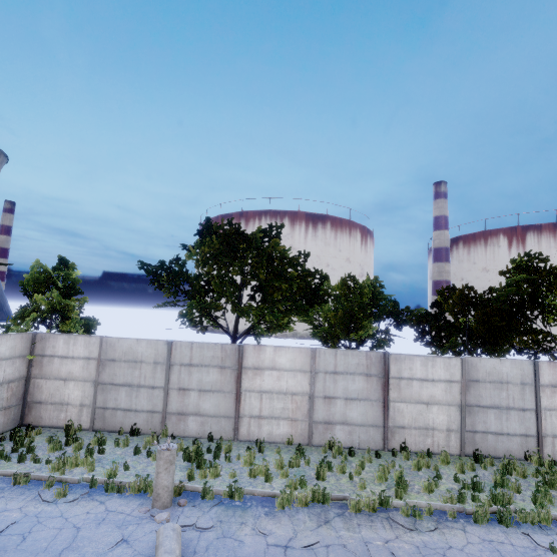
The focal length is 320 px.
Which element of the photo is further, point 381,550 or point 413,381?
point 413,381

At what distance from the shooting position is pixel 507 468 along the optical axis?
1095 centimetres

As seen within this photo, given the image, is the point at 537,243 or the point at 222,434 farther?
the point at 537,243

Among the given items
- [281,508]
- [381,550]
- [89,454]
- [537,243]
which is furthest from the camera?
[537,243]

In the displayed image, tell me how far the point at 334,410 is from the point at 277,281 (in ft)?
19.3

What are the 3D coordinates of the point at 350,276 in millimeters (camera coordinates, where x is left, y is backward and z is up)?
(-4312, -19208, 69)

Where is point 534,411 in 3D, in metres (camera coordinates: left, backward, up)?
(-9.87, -12.30, -5.13)

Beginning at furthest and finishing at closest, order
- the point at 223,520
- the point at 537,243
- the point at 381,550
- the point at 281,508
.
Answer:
1. the point at 537,243
2. the point at 281,508
3. the point at 223,520
4. the point at 381,550

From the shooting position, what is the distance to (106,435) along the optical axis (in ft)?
41.3

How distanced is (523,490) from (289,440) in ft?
25.0

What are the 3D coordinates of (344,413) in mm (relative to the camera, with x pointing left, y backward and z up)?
(-2582, -12597, -5300)

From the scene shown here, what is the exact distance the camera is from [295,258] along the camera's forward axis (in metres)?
14.2

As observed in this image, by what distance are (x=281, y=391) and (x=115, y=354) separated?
687 centimetres

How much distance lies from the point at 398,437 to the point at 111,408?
11.4 meters

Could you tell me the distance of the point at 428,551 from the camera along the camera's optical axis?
7025mm

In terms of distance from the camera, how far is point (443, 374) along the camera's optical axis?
1242 centimetres

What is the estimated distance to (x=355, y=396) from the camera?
12.7 m

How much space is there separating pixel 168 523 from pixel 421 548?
219 inches

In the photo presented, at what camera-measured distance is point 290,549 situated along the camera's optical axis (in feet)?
22.6

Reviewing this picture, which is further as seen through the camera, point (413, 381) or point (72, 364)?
point (72, 364)

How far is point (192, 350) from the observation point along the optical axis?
13.0 m

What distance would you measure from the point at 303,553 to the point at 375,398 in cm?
677

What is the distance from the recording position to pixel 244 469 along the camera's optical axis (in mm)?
10367
